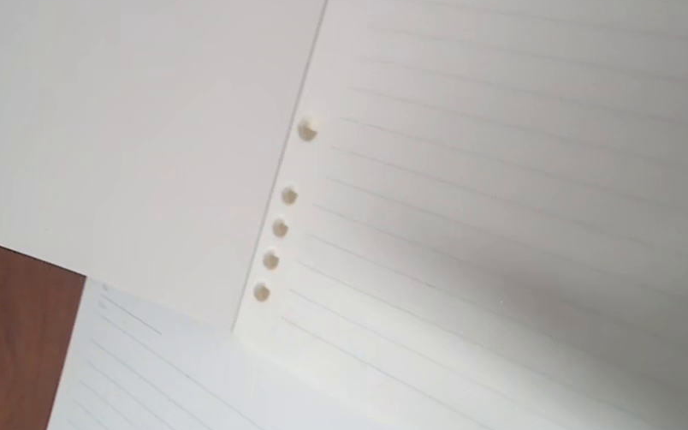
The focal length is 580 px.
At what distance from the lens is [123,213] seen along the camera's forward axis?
0.194 metres

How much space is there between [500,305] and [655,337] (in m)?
0.032

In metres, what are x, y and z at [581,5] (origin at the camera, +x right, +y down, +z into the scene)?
(0.054, -0.045, 0.139)

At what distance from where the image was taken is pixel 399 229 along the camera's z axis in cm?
15.6

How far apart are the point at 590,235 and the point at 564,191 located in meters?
0.011

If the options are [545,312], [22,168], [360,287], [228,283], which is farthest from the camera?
[22,168]

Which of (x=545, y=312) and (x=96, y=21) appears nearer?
(x=545, y=312)

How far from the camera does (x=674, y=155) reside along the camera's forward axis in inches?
5.04

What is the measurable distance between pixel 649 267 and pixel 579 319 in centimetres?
1.8

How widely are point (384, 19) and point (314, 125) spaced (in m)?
0.034

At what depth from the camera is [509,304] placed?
5.55 inches

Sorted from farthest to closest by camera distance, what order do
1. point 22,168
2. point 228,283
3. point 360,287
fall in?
point 22,168
point 228,283
point 360,287

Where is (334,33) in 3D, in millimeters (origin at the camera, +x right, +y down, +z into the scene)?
(-4, -49, 169)

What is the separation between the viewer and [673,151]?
0.128m

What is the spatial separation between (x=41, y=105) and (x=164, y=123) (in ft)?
0.166

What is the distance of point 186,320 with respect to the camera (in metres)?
0.187

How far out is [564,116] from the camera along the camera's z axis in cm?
13.9

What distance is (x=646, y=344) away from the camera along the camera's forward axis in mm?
127

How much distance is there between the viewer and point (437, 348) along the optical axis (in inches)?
5.84

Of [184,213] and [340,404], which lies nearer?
[340,404]

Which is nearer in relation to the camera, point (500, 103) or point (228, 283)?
point (500, 103)

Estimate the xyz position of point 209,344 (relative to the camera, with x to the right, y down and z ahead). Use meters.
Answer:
(-0.044, 0.039, 0.183)
